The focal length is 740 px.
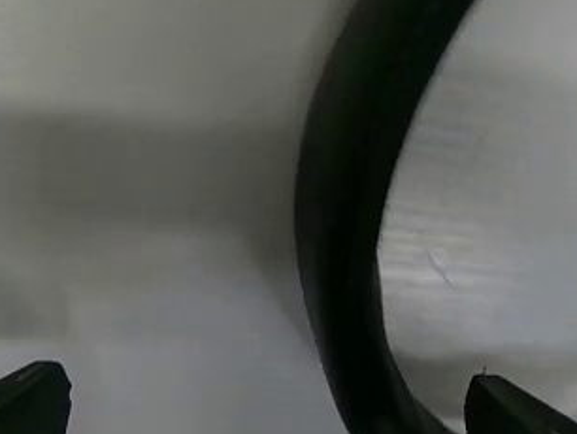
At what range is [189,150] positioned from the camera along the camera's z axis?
148 millimetres

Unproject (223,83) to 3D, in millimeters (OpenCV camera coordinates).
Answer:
(-12, -25, 144)

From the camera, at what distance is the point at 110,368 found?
0.164m

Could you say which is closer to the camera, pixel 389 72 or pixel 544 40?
pixel 389 72

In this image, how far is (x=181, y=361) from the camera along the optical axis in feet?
0.549

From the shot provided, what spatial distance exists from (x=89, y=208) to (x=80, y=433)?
57 mm

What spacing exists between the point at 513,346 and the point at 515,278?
0.068 ft

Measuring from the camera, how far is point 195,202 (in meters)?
0.152

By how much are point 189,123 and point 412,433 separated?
79 millimetres

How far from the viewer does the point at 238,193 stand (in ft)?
0.505

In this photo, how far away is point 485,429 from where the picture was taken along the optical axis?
130 millimetres

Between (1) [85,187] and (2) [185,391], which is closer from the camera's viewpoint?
(1) [85,187]

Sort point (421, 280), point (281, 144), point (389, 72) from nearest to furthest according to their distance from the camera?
point (389, 72) < point (281, 144) < point (421, 280)

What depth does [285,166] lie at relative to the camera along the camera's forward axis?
0.154m

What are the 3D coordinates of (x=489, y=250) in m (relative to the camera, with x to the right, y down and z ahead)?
(0.048, 0.008, 0.175)

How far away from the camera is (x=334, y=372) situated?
14.8cm

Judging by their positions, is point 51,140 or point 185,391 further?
point 185,391

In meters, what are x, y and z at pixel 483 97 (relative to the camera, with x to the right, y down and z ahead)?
(0.041, -0.025, 0.159)

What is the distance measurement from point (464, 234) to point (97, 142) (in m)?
0.084

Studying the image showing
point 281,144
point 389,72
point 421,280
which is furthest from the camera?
point 421,280

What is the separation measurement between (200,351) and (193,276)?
0.065 ft

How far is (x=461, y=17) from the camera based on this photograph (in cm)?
13.2
